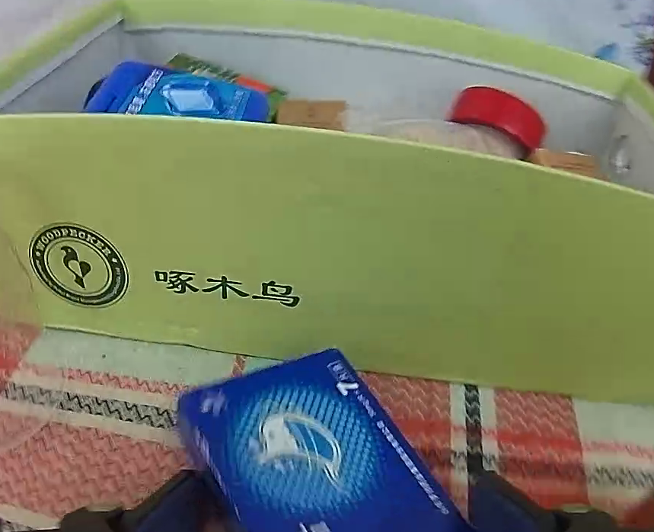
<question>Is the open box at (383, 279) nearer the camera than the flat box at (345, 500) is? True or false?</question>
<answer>false</answer>
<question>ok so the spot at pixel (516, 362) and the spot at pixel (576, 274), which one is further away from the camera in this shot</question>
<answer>Looks like the spot at pixel (516, 362).</answer>
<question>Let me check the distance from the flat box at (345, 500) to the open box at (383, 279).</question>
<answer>approx 2.5 inches</answer>
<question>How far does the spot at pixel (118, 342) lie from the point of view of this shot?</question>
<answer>Depth: 7.5 inches.</answer>
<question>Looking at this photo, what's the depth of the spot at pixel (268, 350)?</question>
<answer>Roughly 7.5 inches from the viewpoint.</answer>
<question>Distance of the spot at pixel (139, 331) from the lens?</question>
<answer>The depth is 7.4 inches.</answer>
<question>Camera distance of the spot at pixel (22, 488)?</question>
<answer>Around 5.7 inches.</answer>
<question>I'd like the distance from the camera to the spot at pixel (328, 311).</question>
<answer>Close to 7.0 inches.</answer>
